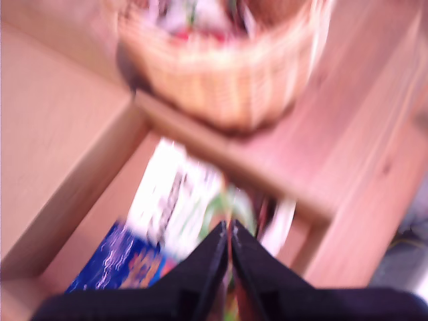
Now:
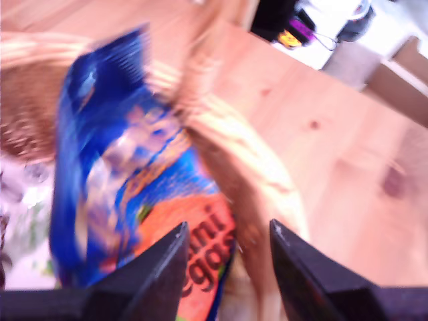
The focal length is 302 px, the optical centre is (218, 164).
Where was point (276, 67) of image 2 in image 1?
out of view
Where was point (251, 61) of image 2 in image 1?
out of view
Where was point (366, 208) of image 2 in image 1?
out of view
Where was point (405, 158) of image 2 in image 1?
out of view
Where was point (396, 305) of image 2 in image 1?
on the gripper
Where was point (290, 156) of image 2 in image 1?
out of view
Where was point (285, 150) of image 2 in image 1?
out of view
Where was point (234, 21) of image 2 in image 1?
out of view
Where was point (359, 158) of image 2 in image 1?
out of view
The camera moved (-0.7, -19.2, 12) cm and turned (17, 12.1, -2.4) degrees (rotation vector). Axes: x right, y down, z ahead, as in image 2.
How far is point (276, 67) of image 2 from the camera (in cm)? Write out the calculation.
Same point in image 1: out of view, so can't triangulate
Estimated depth: about 34.9 cm
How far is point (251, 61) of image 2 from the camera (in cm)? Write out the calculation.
Same point in image 1: out of view, so can't triangulate
Estimated depth: about 34.8 cm
